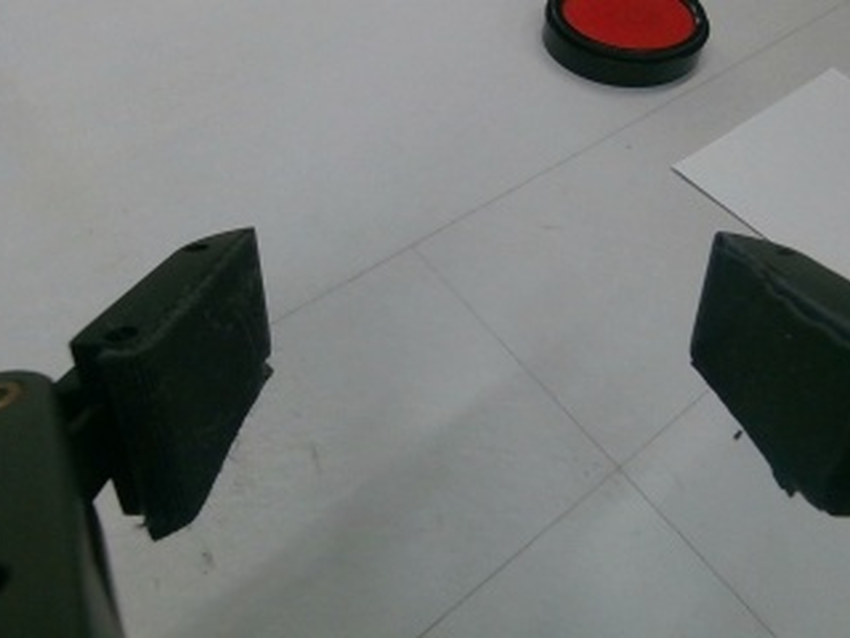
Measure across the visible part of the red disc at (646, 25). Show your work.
True size: about 5.1 cm
Edges: (572, 25), (694, 25)
Size in the image = 694 - 572 = 122 px
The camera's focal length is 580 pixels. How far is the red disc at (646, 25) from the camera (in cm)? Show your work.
Distance from the camera = focal length * true size / size in the image = 580 * 5.1 / 122 = 24.2 cm
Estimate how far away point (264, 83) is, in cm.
22.9
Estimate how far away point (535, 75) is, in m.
0.236
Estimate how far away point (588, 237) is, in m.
0.188
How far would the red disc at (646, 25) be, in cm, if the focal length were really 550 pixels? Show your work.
Distance from the camera = focal length * true size / size in the image = 550 * 5.1 / 122 = 23.0 cm
